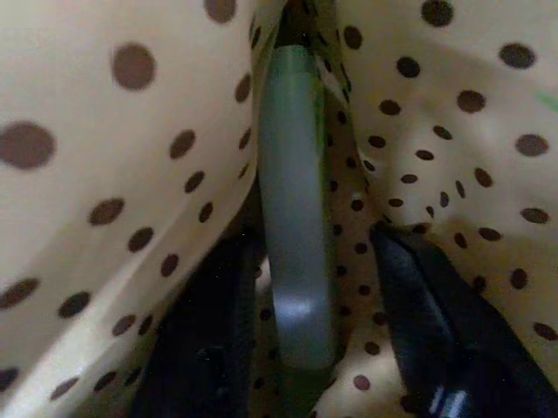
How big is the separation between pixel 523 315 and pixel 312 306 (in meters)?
0.048

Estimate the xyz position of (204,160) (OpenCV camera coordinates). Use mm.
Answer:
(-13, -9, 62)

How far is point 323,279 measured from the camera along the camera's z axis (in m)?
0.092

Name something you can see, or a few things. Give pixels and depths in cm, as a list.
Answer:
- pale green marker (296, 192): 8.8 cm

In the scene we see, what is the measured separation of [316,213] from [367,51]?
0.129 ft

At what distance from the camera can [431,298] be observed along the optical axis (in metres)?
0.069

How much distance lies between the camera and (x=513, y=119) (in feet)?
0.198

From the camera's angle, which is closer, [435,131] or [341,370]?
[435,131]

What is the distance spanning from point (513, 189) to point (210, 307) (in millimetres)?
64

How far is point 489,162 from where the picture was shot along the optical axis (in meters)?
0.067

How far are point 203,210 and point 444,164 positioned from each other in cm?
5.3

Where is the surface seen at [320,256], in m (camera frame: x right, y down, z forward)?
(0.012, 0.012, 0.091)

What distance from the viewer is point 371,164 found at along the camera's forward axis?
93 millimetres

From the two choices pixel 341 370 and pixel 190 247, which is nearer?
pixel 190 247

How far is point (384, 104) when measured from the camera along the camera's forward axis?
77mm

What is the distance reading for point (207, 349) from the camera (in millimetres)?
61

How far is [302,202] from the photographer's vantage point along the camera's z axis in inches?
3.48
